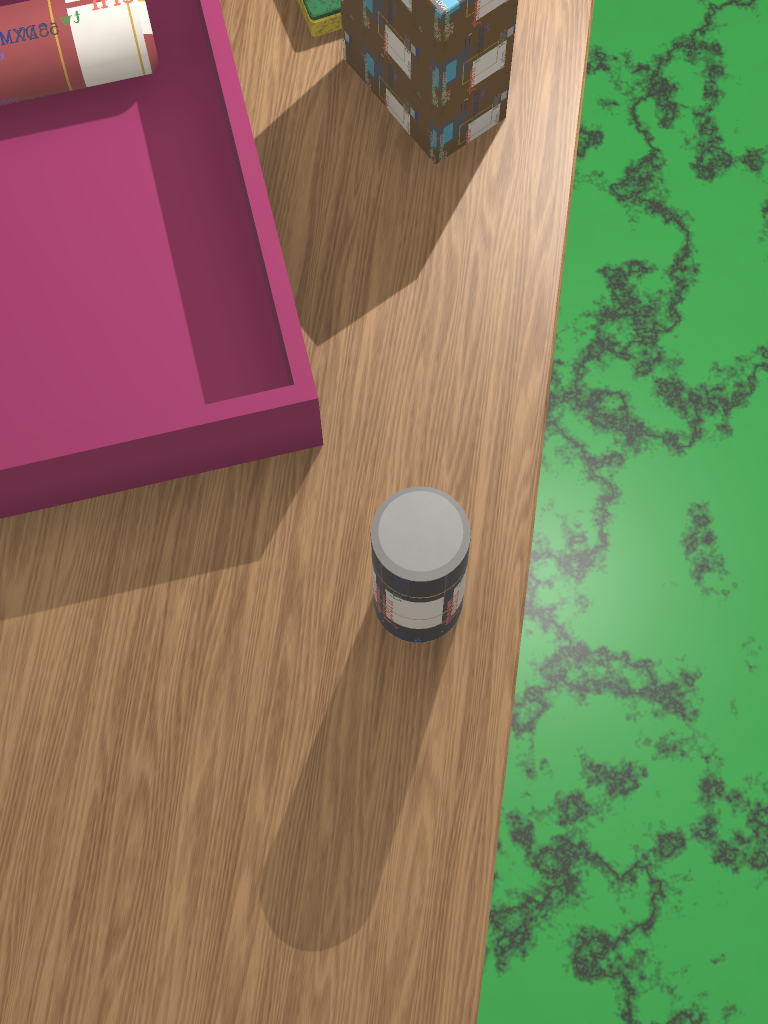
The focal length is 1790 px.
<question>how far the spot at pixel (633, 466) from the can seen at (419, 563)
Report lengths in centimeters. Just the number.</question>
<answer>100.7</answer>
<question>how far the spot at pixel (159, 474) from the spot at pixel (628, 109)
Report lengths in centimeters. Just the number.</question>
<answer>114.3</answer>
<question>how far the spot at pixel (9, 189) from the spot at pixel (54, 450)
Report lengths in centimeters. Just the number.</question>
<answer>22.8</answer>
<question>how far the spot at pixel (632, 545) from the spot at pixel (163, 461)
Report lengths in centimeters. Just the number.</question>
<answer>90.7</answer>
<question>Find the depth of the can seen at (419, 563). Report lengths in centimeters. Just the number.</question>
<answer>94.1</answer>
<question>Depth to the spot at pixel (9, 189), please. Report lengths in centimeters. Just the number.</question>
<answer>116.3</answer>
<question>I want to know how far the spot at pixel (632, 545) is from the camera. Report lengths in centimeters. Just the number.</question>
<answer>188.4</answer>
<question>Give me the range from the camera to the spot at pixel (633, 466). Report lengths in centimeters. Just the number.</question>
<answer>191.3</answer>
